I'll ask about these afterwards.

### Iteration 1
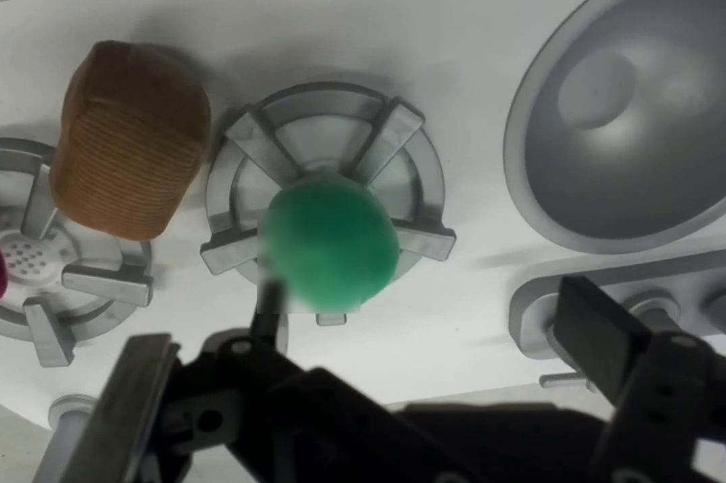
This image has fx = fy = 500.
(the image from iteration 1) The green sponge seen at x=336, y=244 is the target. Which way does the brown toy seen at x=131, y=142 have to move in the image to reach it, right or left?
Right.
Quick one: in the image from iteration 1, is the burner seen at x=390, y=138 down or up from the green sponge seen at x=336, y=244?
Up.

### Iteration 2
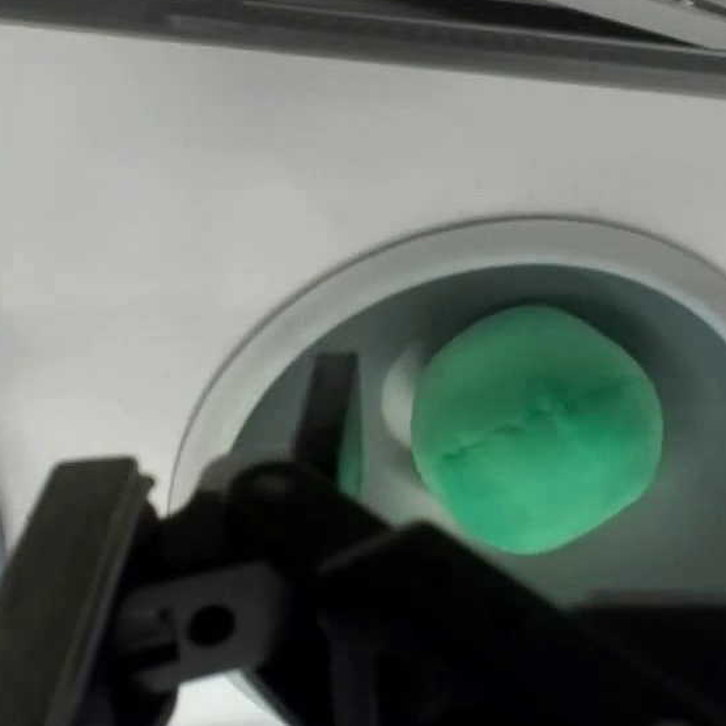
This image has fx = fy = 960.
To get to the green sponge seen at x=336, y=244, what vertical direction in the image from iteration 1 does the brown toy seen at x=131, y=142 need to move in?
Down.
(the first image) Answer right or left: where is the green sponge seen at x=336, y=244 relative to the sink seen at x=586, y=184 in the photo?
Left.
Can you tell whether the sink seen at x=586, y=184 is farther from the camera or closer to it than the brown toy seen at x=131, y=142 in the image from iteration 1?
Farther.
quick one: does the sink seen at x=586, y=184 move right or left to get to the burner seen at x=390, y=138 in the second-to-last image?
Left.
